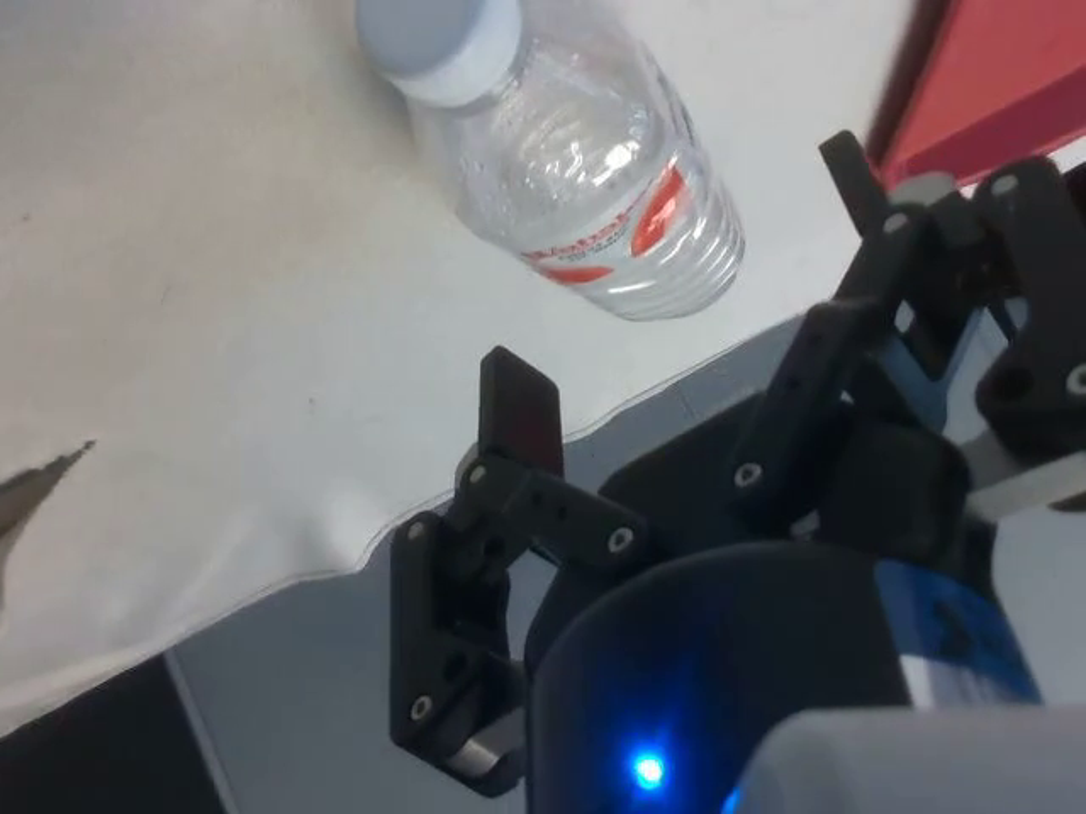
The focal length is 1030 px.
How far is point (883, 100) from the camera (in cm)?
47.3
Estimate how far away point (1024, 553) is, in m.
1.176
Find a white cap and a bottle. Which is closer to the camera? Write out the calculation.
White cap: at (447, 51), depth ~ 20.9 cm
Bottle: at (555, 136), depth ~ 24.6 cm
Depths: 20.9 < 24.6
Closer to the camera: white cap
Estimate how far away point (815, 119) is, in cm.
45.5
